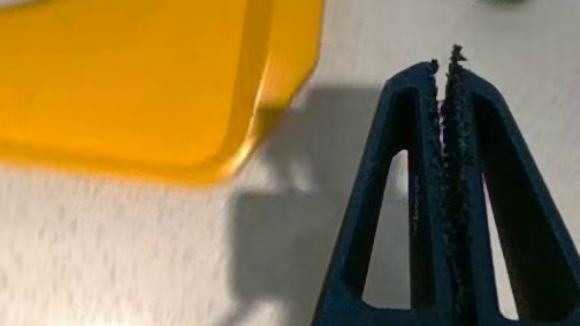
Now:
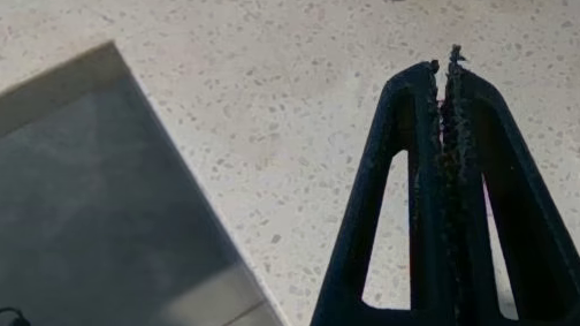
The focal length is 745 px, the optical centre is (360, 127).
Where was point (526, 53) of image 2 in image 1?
[513, 95]
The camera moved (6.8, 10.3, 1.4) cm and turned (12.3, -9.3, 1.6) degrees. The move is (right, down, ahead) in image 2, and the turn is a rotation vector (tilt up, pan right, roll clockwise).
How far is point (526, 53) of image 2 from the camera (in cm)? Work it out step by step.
In image 1: (513, 95)
Lens distortion: small
With the camera's turn undone = (513, 95) rotated by (-12.3, 9.3, -1.6) degrees = (649, 253)
Shift in y = 253 − 53 = 200 px
Pixels from centre = 253 − 127 = 126 px
Depth = (focal length × move down − pixels from centre × move ahead) / shift = (745 × 10.3 − 126 × 1.4) / 200 = (7673.5 − 176.4) / 200 = 7497.1 / 200 = 37.5 cm
